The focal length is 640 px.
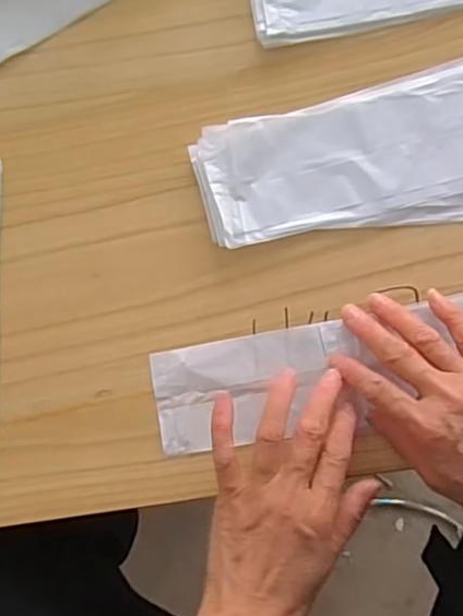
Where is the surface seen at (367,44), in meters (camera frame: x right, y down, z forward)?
(0.097, -0.189, 0.457)

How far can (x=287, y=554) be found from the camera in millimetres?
378

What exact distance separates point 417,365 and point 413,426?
3.7 centimetres

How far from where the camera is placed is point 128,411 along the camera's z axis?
45.7 centimetres

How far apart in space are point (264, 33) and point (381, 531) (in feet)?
2.262

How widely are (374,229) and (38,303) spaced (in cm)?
24.7

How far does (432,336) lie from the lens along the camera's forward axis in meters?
0.403

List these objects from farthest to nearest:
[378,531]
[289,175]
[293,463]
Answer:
[378,531], [289,175], [293,463]

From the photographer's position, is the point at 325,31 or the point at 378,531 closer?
the point at 325,31

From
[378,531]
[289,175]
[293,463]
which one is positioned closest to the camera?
[293,463]

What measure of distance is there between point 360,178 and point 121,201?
174mm

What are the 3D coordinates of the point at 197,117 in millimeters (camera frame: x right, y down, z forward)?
(-26, -142, 474)

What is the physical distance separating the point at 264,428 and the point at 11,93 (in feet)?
1.030

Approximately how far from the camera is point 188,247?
464 mm

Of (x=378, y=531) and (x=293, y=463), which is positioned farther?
(x=378, y=531)

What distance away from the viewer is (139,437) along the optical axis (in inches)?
17.88

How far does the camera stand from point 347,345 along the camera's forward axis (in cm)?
44.5

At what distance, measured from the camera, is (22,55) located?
0.483 meters

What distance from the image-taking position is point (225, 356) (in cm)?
45.2

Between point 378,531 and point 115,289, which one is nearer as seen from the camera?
point 115,289

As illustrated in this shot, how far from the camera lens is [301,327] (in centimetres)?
45.1

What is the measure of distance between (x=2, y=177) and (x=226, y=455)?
267 mm

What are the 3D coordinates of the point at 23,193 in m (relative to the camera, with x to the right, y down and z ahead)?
(-0.156, -0.086, 0.475)
